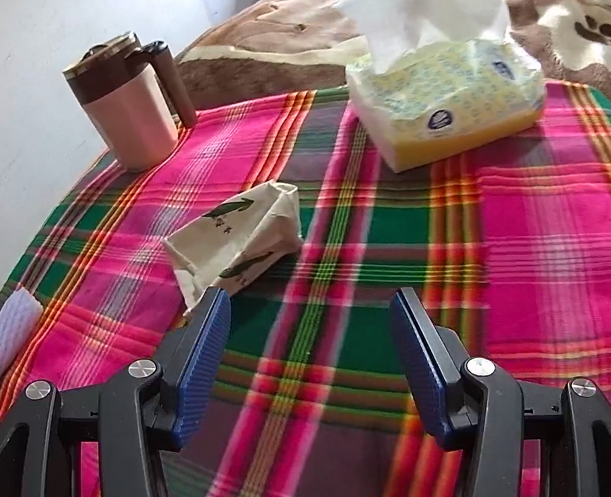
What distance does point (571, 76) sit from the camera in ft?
1.149

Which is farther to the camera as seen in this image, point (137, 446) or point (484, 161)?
point (484, 161)

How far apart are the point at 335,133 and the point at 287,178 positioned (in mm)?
59

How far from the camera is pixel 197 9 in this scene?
1.460 m

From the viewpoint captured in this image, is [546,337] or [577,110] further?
[577,110]

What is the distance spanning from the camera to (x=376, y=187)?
0.240 metres

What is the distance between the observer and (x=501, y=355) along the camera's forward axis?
146 mm

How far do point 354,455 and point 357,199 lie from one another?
0.155 metres

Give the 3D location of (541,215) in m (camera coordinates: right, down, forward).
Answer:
(0.137, -0.015, 0.183)

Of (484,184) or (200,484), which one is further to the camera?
(484,184)

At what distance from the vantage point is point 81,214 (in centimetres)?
32.8

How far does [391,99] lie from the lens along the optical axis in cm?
22.1

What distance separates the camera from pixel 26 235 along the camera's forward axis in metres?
0.954

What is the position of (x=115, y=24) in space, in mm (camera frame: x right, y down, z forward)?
(-738, -837, 1089)

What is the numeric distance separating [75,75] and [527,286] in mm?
394

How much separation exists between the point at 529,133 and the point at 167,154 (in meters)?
0.338

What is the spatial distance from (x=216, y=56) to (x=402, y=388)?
596 mm

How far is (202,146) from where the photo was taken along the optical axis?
1.116 feet

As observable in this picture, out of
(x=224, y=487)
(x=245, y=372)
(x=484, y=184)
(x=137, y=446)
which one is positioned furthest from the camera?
(x=484, y=184)

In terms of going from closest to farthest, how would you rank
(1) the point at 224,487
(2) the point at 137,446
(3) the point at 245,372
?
(2) the point at 137,446
(1) the point at 224,487
(3) the point at 245,372

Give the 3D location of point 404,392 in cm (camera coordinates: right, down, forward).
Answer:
(4.3, 6.5, 15.2)

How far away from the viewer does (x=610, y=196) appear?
17.1 cm

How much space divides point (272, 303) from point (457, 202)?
125 mm
